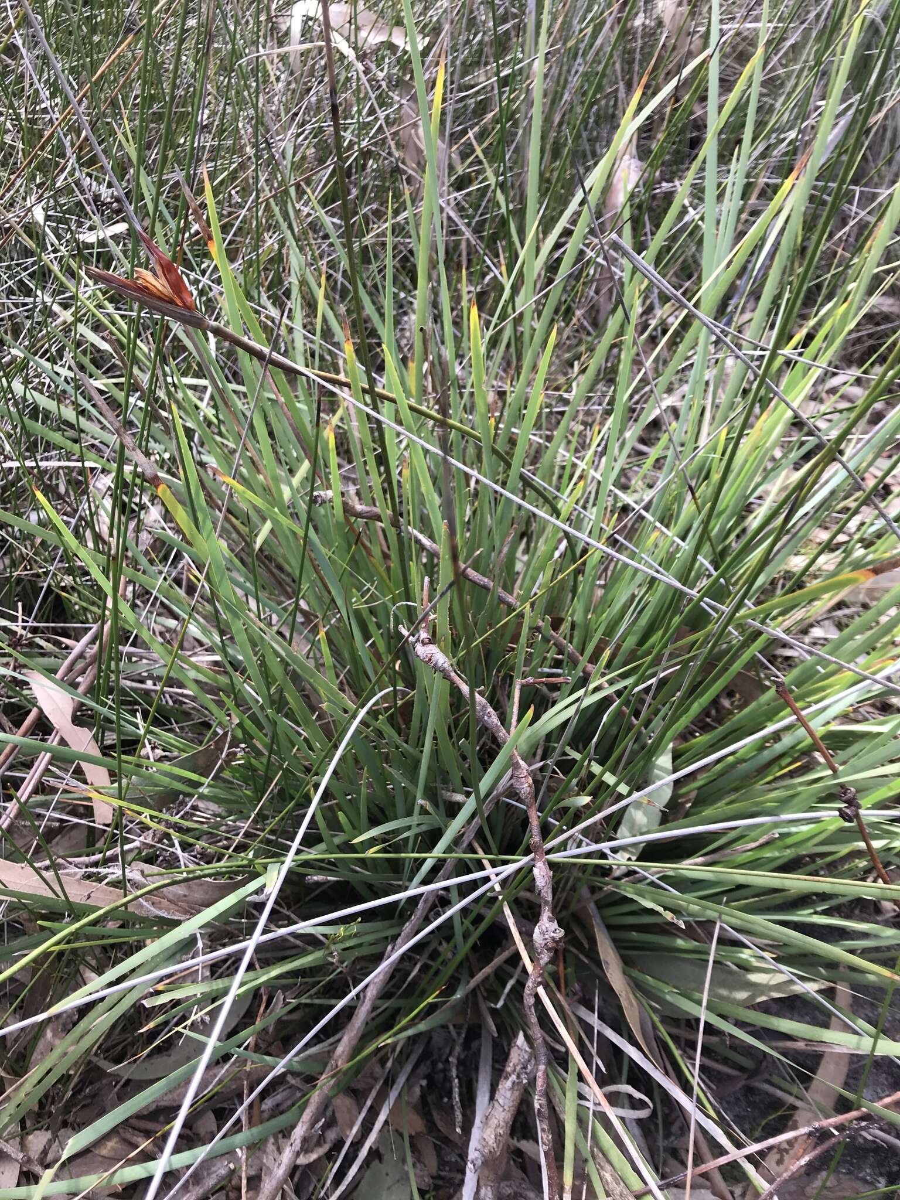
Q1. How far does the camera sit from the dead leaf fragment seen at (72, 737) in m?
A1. around 0.494m

